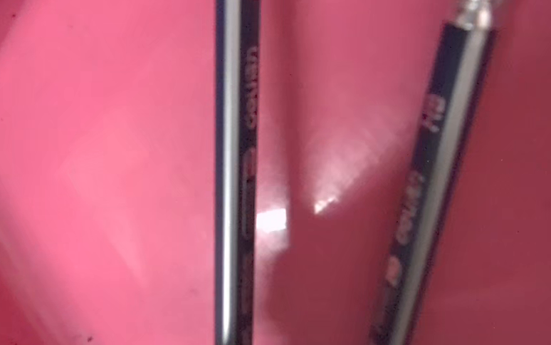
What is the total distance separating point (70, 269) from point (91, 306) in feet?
0.038

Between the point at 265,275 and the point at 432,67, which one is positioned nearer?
the point at 432,67

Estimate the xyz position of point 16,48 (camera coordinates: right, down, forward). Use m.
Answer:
(-0.065, -0.029, 0.112)

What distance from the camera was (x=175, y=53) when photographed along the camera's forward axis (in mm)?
95

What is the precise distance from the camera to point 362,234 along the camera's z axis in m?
0.093

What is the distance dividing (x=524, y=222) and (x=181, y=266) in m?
0.073

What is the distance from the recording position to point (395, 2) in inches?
2.94

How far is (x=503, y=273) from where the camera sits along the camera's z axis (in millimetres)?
85

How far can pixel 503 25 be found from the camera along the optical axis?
69mm

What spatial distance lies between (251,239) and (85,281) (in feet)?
0.238

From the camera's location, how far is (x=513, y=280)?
8.5 cm

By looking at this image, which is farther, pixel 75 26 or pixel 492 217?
pixel 75 26

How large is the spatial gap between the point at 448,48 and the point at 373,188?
28 millimetres

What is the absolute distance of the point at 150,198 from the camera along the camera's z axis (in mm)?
113

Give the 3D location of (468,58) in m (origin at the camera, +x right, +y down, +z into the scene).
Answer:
(0.027, -0.015, 0.068)

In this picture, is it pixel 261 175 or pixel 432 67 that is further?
pixel 261 175

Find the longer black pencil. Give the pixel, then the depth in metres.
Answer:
(235, 66), 0.072 metres

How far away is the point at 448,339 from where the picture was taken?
93 mm
